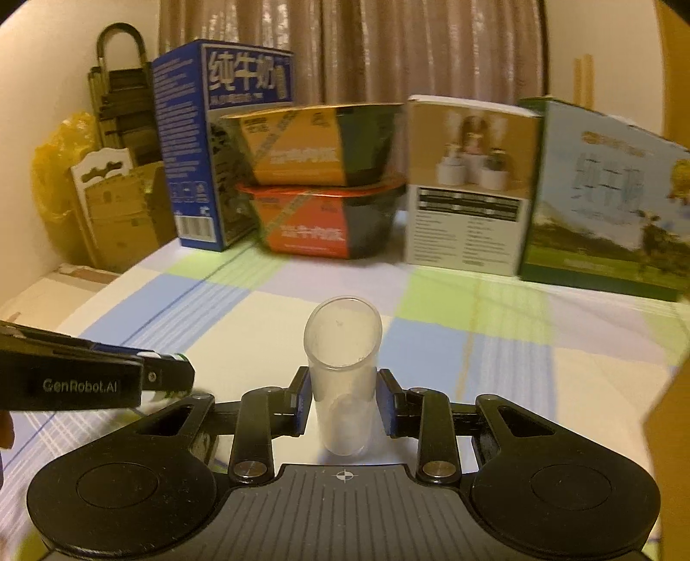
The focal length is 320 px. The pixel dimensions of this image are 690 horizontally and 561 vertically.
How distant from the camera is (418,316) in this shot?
11.06 inches

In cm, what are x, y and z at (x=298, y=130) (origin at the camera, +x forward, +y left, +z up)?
(27.6, 4.4, 16.0)

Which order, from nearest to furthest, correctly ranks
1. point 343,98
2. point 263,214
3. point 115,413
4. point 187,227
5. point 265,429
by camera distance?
point 265,429
point 115,413
point 263,214
point 187,227
point 343,98

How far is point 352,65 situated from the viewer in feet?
3.410

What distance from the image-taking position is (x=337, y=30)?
3.061ft

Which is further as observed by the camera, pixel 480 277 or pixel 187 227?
pixel 187 227

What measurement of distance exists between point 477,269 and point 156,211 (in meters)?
0.960

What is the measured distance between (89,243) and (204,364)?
122.7 cm

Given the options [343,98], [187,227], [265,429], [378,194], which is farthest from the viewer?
[343,98]

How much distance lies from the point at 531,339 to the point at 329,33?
1.312m

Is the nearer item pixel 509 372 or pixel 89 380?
pixel 89 380

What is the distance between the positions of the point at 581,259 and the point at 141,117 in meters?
1.933

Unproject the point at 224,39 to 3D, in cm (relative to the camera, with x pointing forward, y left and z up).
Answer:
(109.3, 58.1, 124.8)

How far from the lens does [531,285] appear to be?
0.314 m

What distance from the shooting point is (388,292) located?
0.315 metres

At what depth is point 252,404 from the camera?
86 millimetres

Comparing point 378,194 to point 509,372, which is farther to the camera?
point 378,194

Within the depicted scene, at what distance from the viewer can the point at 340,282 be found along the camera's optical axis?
1.091 ft

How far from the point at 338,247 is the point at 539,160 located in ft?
0.775

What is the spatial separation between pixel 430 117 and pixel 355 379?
26.5 cm

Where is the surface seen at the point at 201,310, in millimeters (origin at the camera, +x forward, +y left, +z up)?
(299, 143, -12)

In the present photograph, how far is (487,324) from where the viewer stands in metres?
0.268

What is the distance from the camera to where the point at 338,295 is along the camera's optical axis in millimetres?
313
